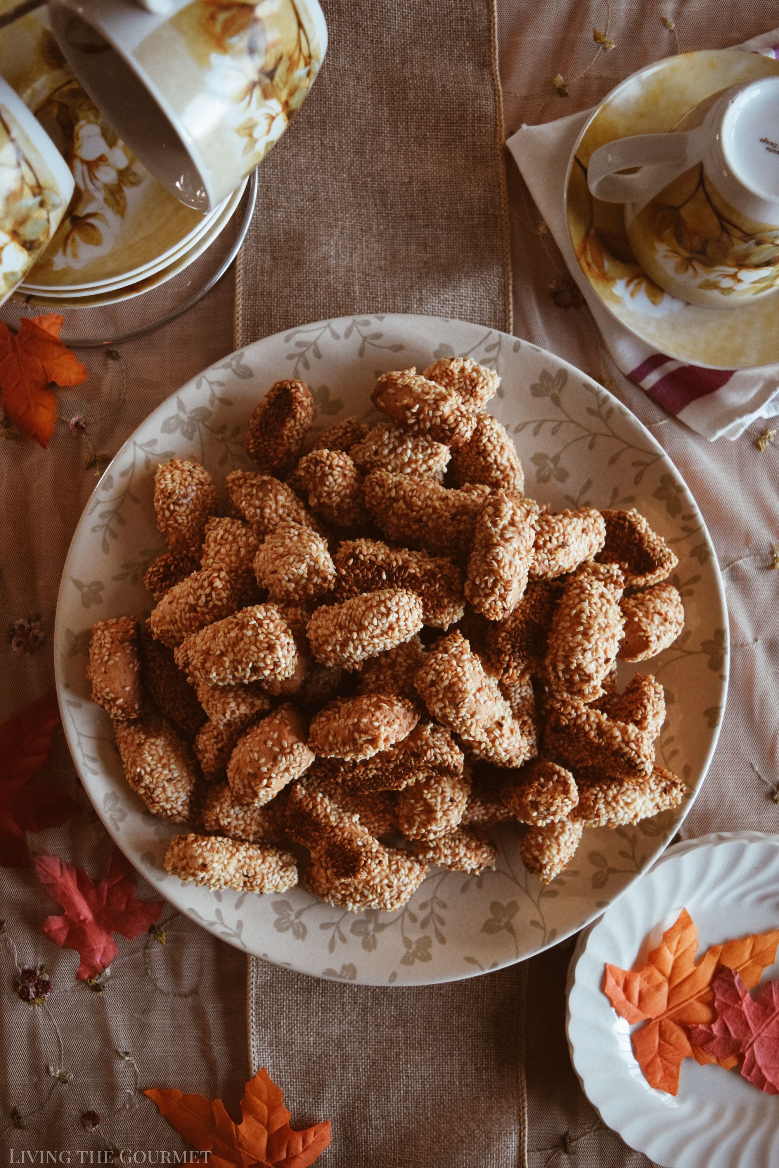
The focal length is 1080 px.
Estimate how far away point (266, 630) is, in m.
0.446
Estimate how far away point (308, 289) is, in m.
0.542
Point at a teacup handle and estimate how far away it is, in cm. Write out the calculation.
Location: (642, 165)
Edge pixels: (587, 185), (699, 144)
Span in the image = sqrt((699 - 587)^2 + (185 - 144)^2) = 119 px
Real span: about 5.3 cm
Distance from the camera = focal length * real span / span in the image = 1080 * 5.3 / 119 = 48.1 cm
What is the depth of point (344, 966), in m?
0.497
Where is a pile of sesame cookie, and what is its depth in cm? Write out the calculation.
Location: (388, 652)
Edge pixels: (94, 689), (683, 615)
Span in the image = sqrt((683 - 94)^2 + (689 - 615)^2) = 594 px
Real span: about 26.1 cm
Distance from the camera = focal length * real span / span in the image = 1080 * 26.1 / 594 = 47.5 cm
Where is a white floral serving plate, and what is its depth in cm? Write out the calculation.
Location: (556, 474)
Edge pixels: (350, 320), (453, 979)
Span in the image = sqrt((453 - 350)^2 + (979 - 320)^2) = 667 px
Real span: about 31.0 cm
Distance from the camera = focal length * real span / span in the image = 1080 * 31.0 / 667 = 50.2 cm
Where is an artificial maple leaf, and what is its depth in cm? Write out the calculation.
Location: (94, 909)
Edge pixels: (35, 856), (131, 939)
Span in the image = sqrt((131 - 35)^2 + (939 - 856)^2) = 127 px
Real span: about 6.3 cm
Distance from the camera = focal length * real span / span in the image = 1080 * 6.3 / 127 = 53.6 cm
